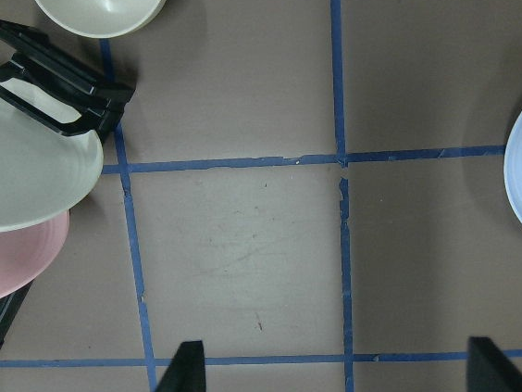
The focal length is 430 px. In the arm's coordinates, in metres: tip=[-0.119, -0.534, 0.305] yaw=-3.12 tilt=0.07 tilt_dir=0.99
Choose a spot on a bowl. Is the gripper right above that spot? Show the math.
Bowl: at (95, 4)
Where the gripper would land: (323, 198)
Gap right in the image ≈ -0.228 m
Gap up in the image ≈ 0.204 m
Image right, in the arm's axes = (cos(yaw), sin(yaw)) = (cos(-3.12), sin(-3.12)) = (-1.000, -0.022)
Image up, in the arm's axes = (-sin(yaw), cos(yaw)) = (0.022, -1.000)
Move = gap right × image right + gap up × image up = -0.228 × (-1.000, -0.022) + 0.204 × (0.022, -1.000) = (0.232, -0.199) m
New position = tip + move = (-0.119, -0.534) + (0.232, -0.199) = (0.113, -0.733) m
Length of the move = √(0.232² + (-0.199)²) = 0.306 m
Lined up (within 0.02 m)? 0.306 ≥ 0.02, so no
